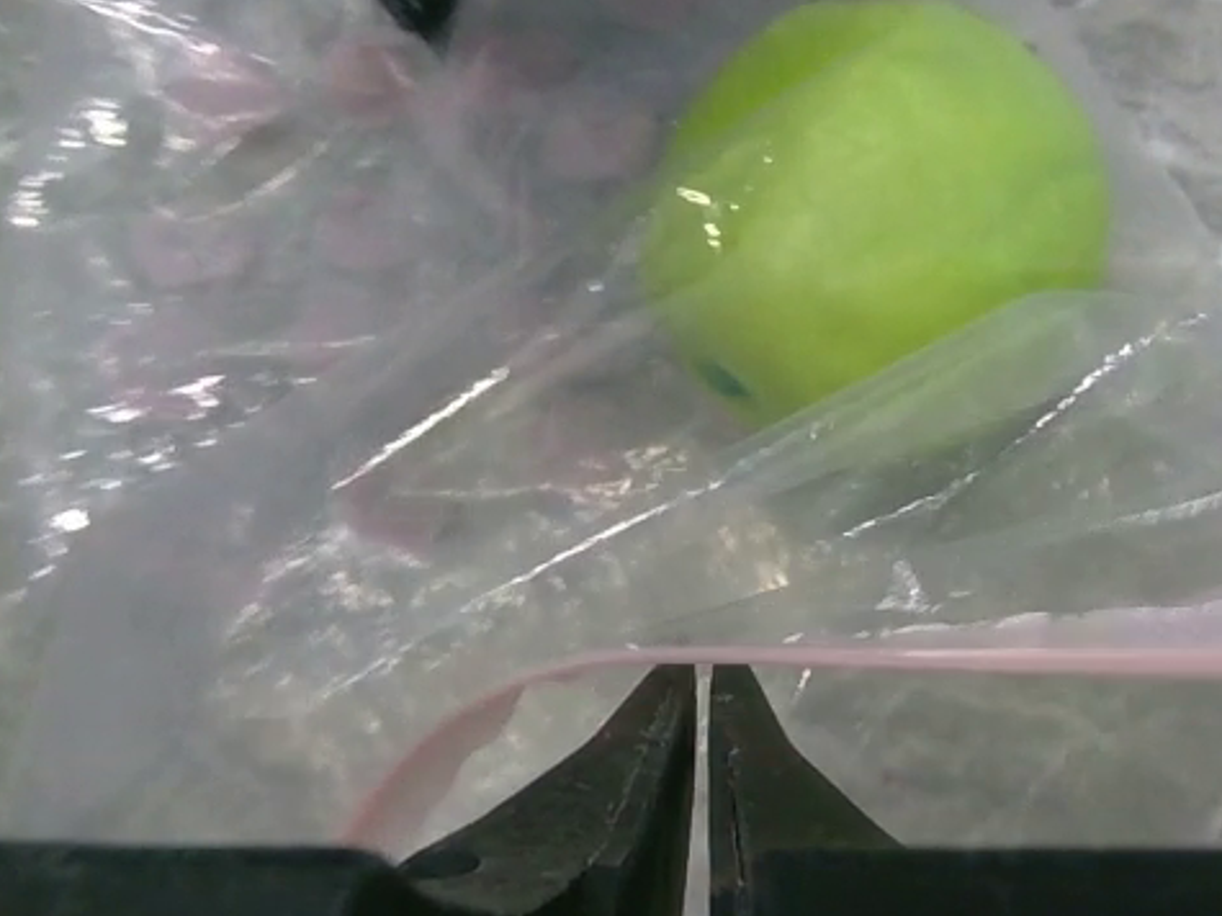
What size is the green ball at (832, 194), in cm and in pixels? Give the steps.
Physical size ≈ 7.7 cm
Edges: (641, 276), (1070, 94)
Size in the image = sqrt((1070 - 641)^2 + (276 - 94)^2) = 466 px
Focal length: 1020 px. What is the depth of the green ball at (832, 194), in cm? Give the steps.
Depth = focal length * physical size / size in the image = 1020 * 7.7 / 466 = 16.9 cm
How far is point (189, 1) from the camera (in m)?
0.248
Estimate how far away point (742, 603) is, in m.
0.213
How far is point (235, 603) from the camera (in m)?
0.217
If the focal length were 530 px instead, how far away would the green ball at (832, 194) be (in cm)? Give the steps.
Depth = focal length * physical size / size in the image = 530 * 7.7 / 466 = 8.8 cm
